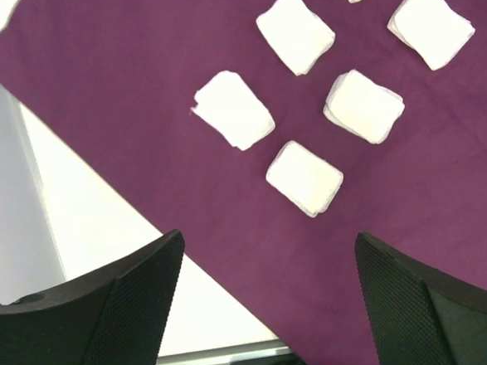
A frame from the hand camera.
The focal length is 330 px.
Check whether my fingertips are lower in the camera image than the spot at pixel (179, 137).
yes
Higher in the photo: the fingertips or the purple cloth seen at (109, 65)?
the purple cloth seen at (109, 65)
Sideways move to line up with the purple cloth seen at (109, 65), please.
left by 17.2 centimetres
